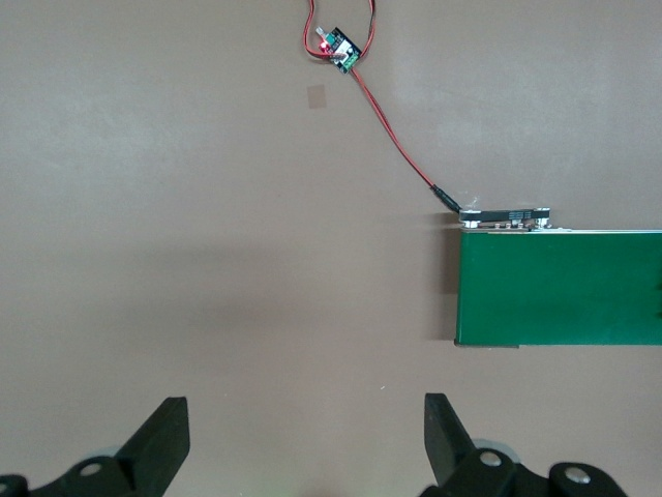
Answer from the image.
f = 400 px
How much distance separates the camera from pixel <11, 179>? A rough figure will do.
59 centimetres or so.
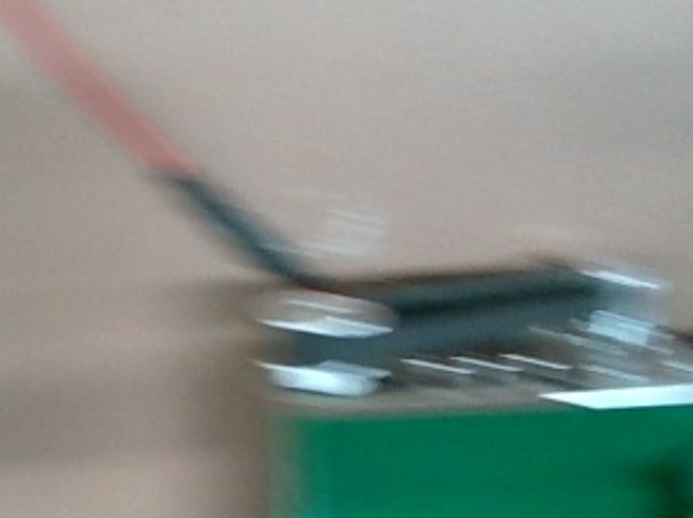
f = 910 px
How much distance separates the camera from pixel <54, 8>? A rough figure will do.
27 centimetres or so.
